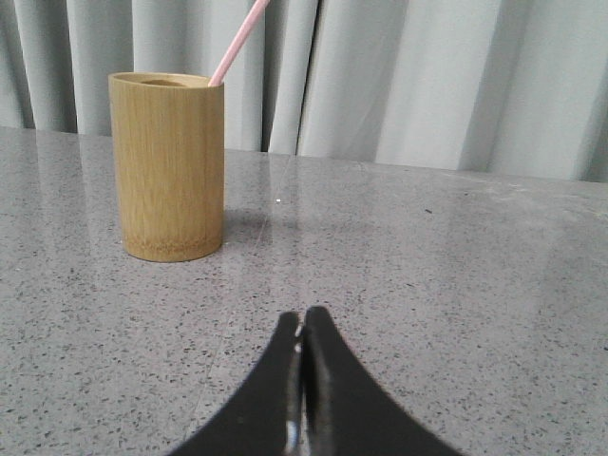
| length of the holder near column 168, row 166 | 5.8 in |
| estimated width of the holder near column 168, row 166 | 2.9 in |
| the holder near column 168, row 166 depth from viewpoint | 12.6 in |
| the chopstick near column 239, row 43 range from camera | 12.8 in |
